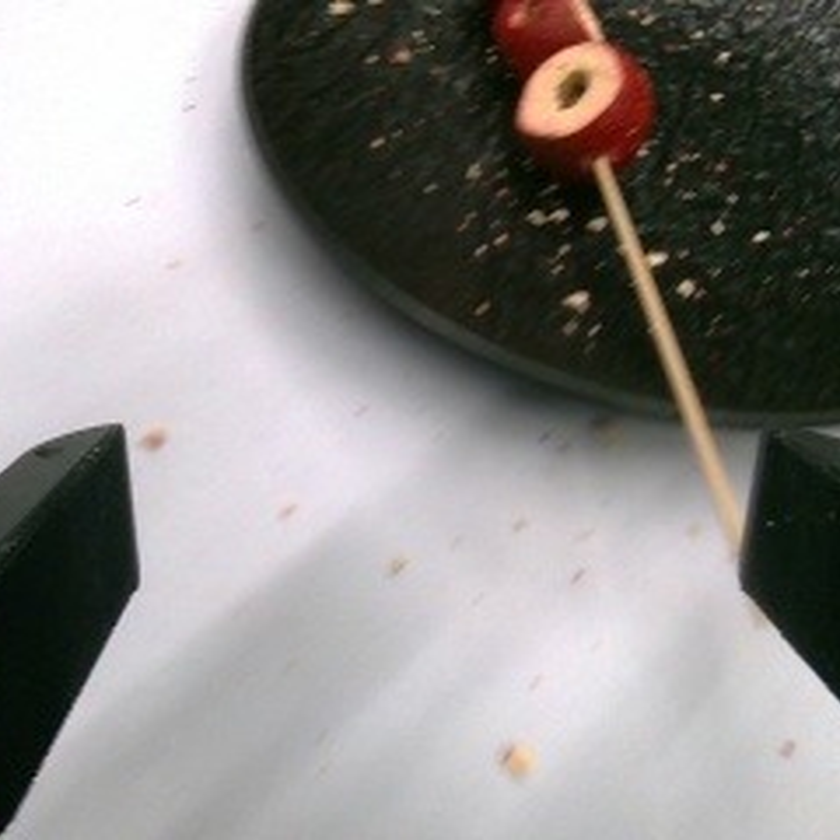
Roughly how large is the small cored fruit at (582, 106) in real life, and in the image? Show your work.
Physical span ≈ 3.1 cm
Edges: (542, 66), (631, 155)
Span in pixels = √((631 - 542)² + (155 - 66)²) = 126 px
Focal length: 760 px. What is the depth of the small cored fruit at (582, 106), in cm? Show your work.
Depth = focal length · physical span / span in pixels = 760 · 3.1 / 126 = 18.7 cm
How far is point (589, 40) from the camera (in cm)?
19.4
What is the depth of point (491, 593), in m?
0.147
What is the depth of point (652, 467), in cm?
16.4
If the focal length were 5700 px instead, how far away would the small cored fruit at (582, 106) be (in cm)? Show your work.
Depth = focal length · physical span / span in pixels = 5700 · 3.1 / 126 = 140.2 cm
